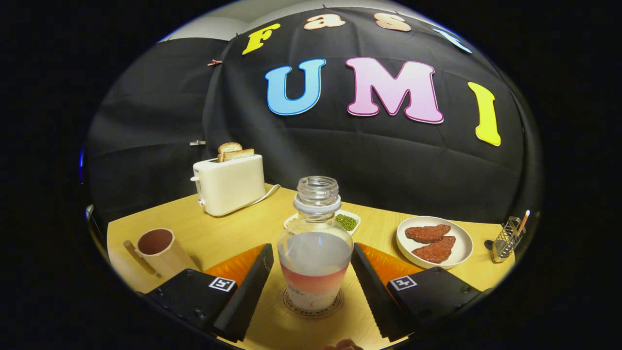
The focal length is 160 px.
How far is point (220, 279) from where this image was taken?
0.066 m

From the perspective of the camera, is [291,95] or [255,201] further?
[291,95]

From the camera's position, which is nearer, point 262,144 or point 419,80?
point 419,80

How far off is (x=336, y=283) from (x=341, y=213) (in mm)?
270

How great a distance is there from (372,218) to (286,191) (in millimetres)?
334

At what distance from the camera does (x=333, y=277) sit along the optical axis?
105 millimetres

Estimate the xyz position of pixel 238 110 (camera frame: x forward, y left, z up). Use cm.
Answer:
(73.5, 42.6, 45.8)

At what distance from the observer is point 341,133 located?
53.9cm

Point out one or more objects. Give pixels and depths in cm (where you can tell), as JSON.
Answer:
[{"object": "coaster", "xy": [312, 314]}, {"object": "uncapped bottle", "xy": [315, 253], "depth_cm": 10.1}]

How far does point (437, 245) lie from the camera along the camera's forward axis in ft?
0.731

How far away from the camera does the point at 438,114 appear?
359mm

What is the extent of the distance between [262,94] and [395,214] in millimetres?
795

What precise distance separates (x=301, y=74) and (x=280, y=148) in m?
0.391

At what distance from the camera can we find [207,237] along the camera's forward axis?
0.297m

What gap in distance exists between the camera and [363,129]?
0.501 metres

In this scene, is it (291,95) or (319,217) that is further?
(291,95)

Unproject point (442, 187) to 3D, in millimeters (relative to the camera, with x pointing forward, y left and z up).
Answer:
(420, -444, -23)

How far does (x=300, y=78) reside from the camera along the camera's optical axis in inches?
21.06
